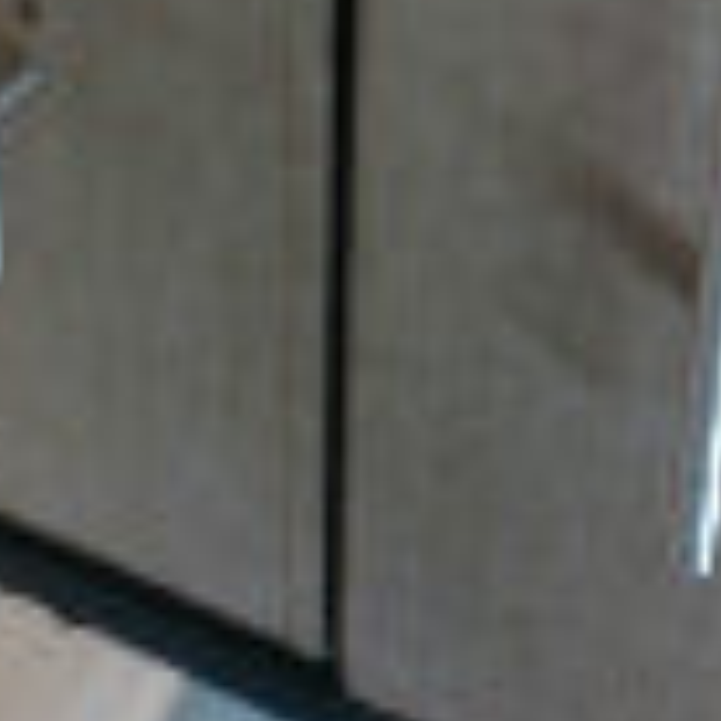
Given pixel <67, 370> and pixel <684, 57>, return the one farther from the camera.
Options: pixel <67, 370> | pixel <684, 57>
pixel <67, 370>

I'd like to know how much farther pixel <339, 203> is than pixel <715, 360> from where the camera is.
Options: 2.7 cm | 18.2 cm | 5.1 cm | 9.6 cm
5.1 cm

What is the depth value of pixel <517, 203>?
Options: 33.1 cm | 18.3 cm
33.1 cm

